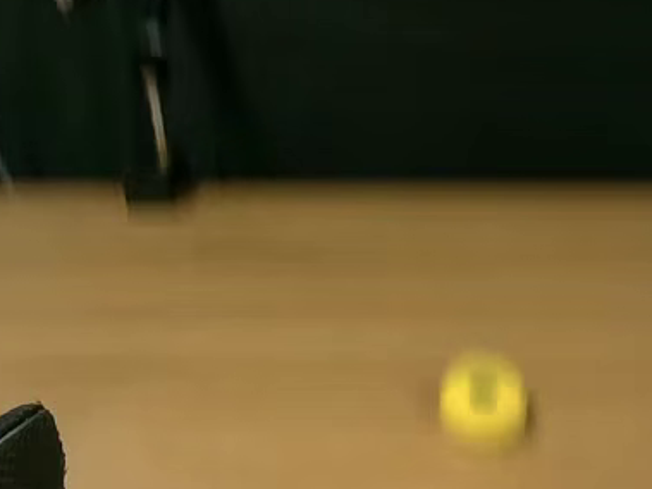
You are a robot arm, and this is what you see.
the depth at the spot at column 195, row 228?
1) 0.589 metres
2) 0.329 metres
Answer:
1
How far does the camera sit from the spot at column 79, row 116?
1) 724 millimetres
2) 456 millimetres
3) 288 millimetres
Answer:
1
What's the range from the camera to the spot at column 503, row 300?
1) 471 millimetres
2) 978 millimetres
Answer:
1
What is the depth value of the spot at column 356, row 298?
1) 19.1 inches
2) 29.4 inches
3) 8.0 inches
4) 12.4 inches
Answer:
1
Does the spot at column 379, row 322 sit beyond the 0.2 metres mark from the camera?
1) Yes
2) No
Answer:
1
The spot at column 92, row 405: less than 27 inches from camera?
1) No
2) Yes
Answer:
2
